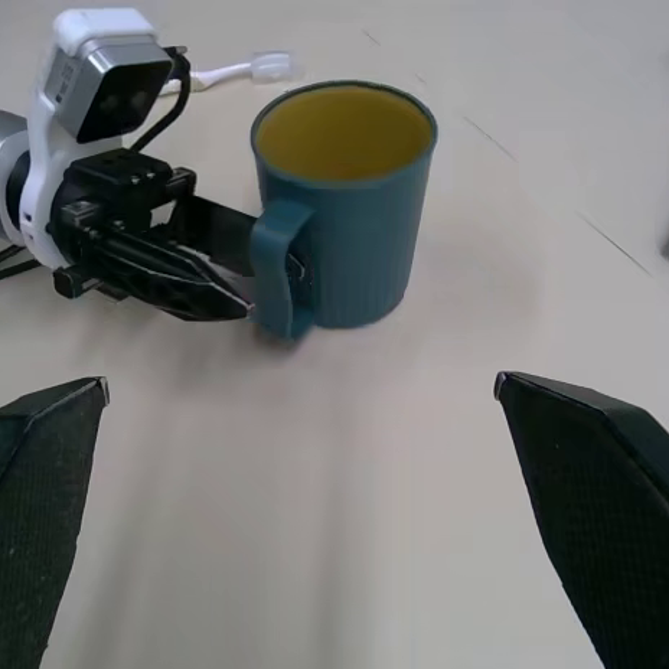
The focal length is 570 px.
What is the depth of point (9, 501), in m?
0.07
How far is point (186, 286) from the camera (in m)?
0.22
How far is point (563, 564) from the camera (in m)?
0.08
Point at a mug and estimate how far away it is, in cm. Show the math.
Location: (340, 147)
Opposite edges: (341, 327), (344, 80)
Size in pixels = √((344 - 341)² + (327 - 80)²) = 247 px
Real size ≈ 11.3 cm
Distance from the camera = focal length · real size / size in pixels = 570 · 11.3 / 247 = 26.1 cm
